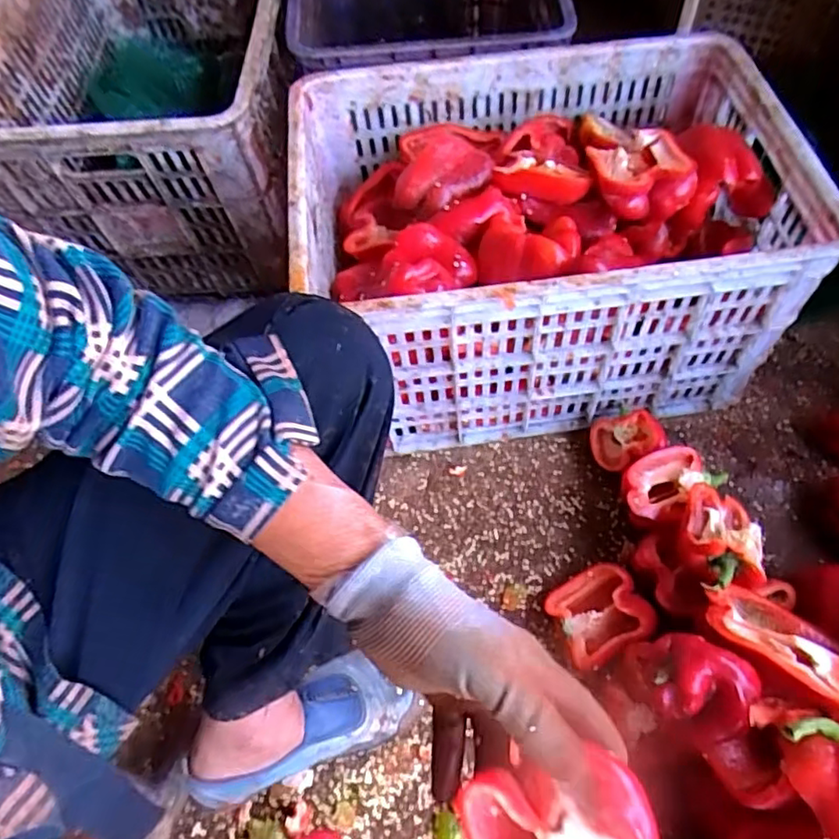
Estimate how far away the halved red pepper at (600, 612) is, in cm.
63.0
